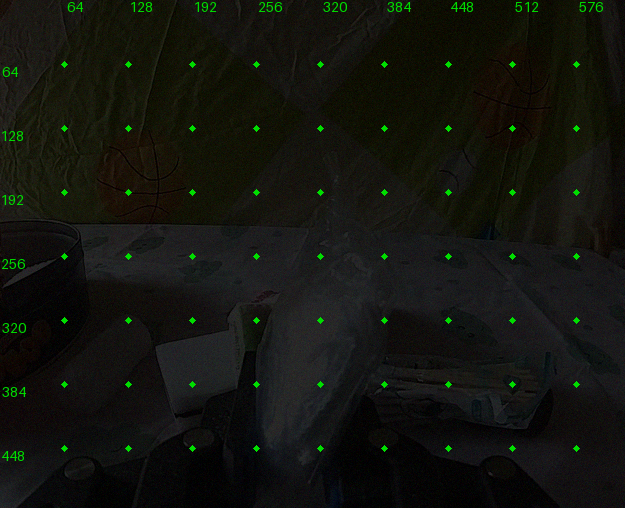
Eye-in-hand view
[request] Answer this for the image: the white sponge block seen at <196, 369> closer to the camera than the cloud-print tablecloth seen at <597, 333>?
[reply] yes
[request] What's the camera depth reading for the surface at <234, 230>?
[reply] roughly 0.540 m
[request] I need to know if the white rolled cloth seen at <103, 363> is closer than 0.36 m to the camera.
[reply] yes
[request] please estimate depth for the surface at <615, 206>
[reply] roughly 0.481 m
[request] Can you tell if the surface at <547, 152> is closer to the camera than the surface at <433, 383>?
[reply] no
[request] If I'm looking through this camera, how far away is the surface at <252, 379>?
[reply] roughly 0.097 m
